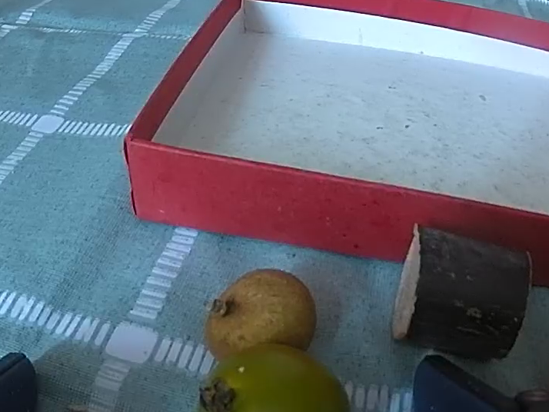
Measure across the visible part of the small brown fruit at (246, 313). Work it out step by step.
Real size ≈ 2.9 cm
Opposite edges: (205, 319), (315, 305)
Size in the image = √((315 − 205)² + (319 − 305)²) = 111 px
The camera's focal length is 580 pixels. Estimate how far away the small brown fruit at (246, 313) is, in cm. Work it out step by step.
Distance = focal length × real size / size in the image = 580 × 2.9 / 111 = 15.2 cm
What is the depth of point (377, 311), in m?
0.175
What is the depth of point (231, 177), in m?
0.183
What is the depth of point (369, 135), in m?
0.246
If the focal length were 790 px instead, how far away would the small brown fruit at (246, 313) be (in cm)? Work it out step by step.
Distance = focal length × real size / size in the image = 790 × 2.9 / 111 = 20.6 cm
